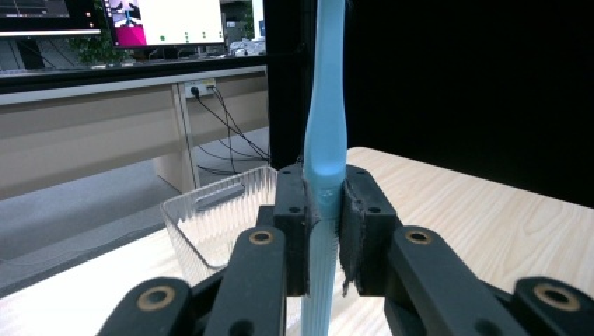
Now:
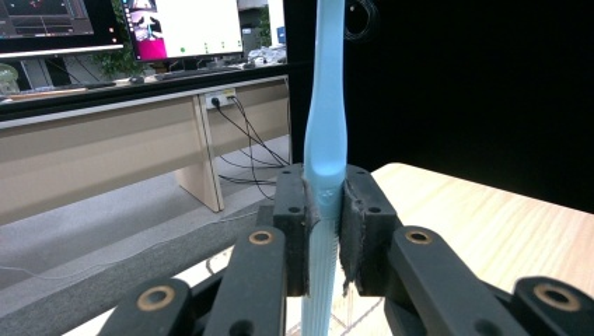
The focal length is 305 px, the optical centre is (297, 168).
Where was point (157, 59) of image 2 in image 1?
[136, 46]
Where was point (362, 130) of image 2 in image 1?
hidden
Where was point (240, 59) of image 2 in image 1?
[223, 51]
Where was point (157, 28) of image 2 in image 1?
[136, 14]
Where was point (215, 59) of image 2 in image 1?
[197, 51]
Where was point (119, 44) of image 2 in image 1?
[97, 29]
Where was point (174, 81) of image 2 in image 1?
[152, 67]
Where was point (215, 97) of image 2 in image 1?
[194, 86]
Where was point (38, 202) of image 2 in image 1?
[8, 186]
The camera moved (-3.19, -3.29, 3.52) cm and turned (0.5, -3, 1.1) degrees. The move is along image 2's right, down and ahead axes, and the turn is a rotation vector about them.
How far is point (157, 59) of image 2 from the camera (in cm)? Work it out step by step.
Match in image 1: (136, 46)
Lens distortion: small
With the camera's turn undone = (136, 46) rotated by (-0.5, 3, -1.1) degrees = (154, 55)
Parallax in y = 55 - 59 = -4 px, too small to triangulate
Depth: about 156.5 cm
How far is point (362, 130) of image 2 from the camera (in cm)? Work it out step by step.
Match in image 1: hidden, so can't triangulate
Depth: about 140.2 cm
